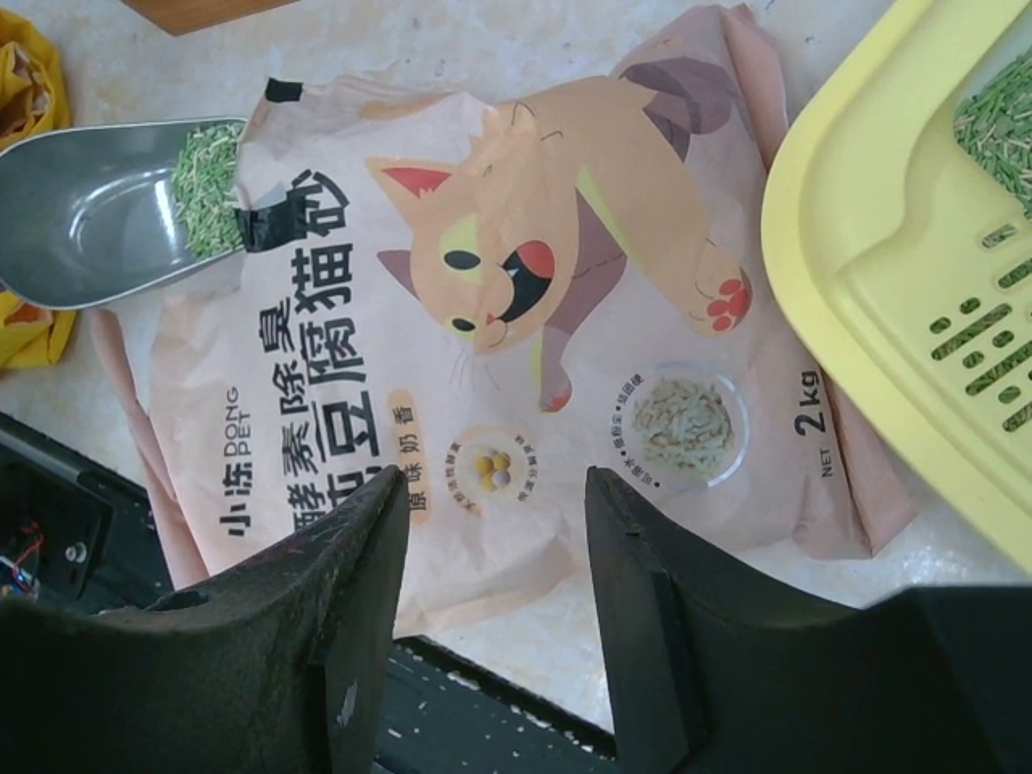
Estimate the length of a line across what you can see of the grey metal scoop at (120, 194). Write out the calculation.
Real size ≈ 7.7 cm
Edge pixels: (116, 127), (128, 294)
Size in the image = √((128 - 116)² + (294 - 127)²) = 167 px
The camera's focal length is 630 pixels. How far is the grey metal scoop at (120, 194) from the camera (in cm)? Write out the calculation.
Depth = focal length × real size / size in the image = 630 × 7.7 / 167 = 29.0 cm
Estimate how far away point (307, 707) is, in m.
0.071
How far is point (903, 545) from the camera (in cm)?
25.8
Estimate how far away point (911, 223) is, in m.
0.185
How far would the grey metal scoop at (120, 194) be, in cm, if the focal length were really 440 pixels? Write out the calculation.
Depth = focal length × real size / size in the image = 440 × 7.7 / 167 = 20.3 cm
